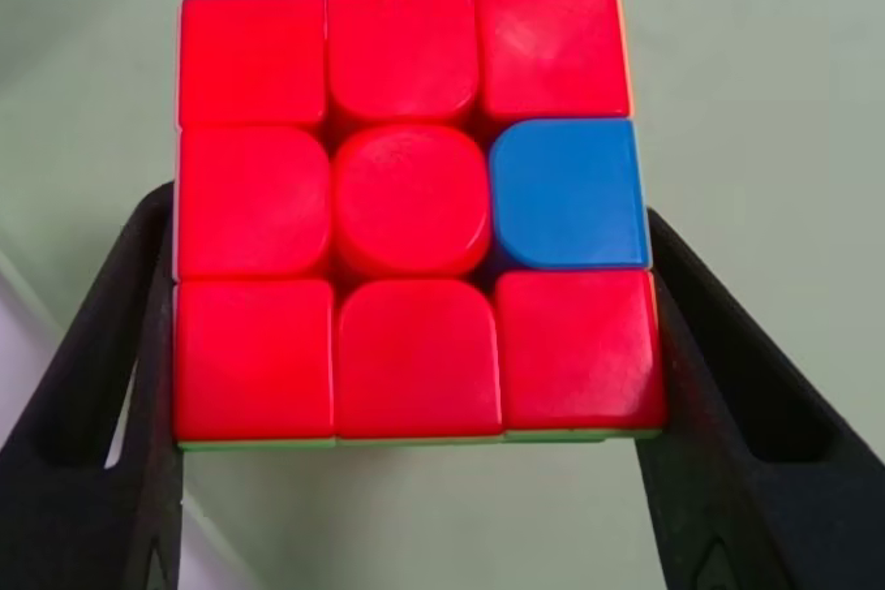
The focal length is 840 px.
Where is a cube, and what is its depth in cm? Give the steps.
Location: (406, 211)
Edges: (173, 222), (644, 210)
Size in the image = √((644 − 173)² + (222 − 210)²) = 471 px
Actual size ≈ 6.0 cm
Distance = focal length × actual size ÷ size in the image = 840 × 6.0 ÷ 471 = 10.7 cm
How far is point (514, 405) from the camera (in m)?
0.101
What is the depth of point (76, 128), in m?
0.214
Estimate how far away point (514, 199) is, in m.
0.108
